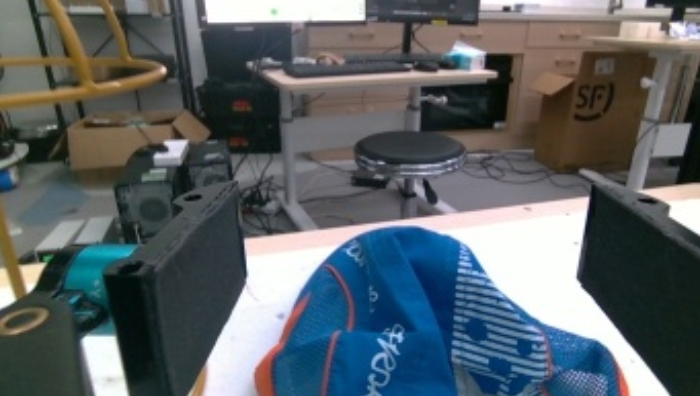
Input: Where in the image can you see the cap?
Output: (438, 351)
